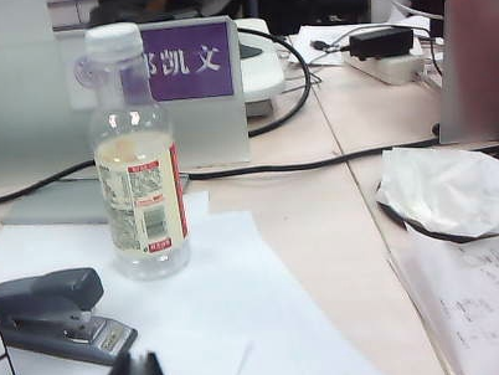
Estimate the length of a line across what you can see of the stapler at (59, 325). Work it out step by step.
Physical size ≈ 5.7 cm
Opposite edges: (49, 274), (66, 356)
Apparent size = sqrt((66 - 49)^2 + (356 - 274)^2) = 84 px
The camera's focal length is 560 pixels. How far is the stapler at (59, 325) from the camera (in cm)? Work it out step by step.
Distance from the camera = focal length * physical size / apparent size = 560 * 5.7 / 84 = 38.0 cm
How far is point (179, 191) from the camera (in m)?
0.449
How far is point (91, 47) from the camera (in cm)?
40.5
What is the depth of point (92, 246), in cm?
51.5
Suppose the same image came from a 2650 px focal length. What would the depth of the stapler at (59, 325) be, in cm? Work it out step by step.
Distance from the camera = focal length * physical size / apparent size = 2650 * 5.7 / 84 = 179.8 cm
